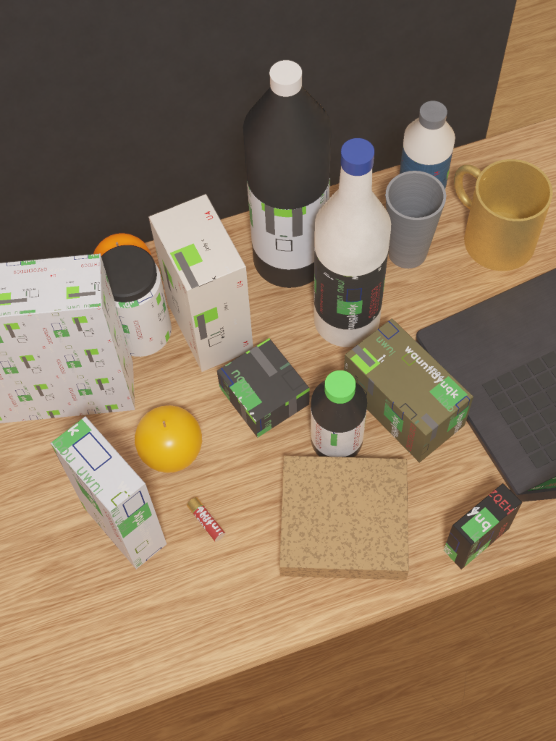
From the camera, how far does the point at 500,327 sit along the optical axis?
4.059ft

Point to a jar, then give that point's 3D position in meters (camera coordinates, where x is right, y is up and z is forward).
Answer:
[138,298], at (-0.144, 0.074, 1.137)

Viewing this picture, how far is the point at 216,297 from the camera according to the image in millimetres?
1113

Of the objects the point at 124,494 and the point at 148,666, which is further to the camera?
the point at 148,666

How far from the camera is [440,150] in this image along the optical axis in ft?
4.06

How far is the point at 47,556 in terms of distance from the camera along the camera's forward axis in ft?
3.74

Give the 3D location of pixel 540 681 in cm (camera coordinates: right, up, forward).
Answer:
(45.5, -53.9, 190.7)

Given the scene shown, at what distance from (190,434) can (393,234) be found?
32.6 cm

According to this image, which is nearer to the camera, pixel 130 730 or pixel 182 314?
pixel 182 314

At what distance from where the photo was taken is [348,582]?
3.672ft

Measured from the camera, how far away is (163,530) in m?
1.15

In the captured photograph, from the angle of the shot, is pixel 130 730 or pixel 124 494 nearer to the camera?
pixel 124 494

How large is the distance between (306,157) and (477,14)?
0.67 metres

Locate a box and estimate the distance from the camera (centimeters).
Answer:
(203, 281), 108.1 centimeters

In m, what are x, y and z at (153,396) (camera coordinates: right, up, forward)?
(-0.138, -0.029, 1.221)

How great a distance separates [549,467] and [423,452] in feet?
0.44

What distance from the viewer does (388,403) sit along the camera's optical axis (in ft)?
3.75

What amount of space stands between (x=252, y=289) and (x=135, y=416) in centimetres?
20.5

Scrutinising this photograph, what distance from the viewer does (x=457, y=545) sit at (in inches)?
42.73
